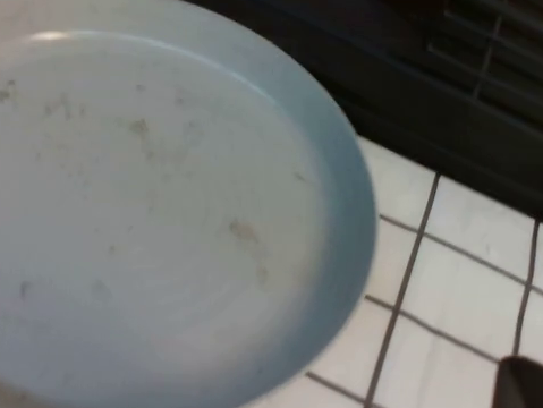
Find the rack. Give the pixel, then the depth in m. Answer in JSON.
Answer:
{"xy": [455, 60], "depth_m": 0.287}

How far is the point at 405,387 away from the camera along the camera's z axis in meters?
0.21

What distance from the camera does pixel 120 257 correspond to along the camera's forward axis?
21.2cm

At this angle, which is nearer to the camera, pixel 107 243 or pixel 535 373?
pixel 535 373

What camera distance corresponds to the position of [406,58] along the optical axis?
0.942ft

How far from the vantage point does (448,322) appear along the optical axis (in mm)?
232

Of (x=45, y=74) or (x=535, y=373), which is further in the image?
(x=45, y=74)

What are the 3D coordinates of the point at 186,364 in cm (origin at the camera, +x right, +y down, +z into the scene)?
(-2.5, 4.7, 19.8)

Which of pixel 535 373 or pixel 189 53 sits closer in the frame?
pixel 535 373

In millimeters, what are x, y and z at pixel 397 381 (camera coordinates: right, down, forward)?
(39, 56, 215)

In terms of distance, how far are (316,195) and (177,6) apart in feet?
0.29

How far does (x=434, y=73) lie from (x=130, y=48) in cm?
12.3

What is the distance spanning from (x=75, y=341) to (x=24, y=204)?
49 millimetres

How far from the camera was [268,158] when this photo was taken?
9.80 inches

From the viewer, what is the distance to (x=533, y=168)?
268mm

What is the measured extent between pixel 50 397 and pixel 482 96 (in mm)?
201

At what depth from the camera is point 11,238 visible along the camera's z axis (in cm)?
20.7

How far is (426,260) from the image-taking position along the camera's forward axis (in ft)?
0.80
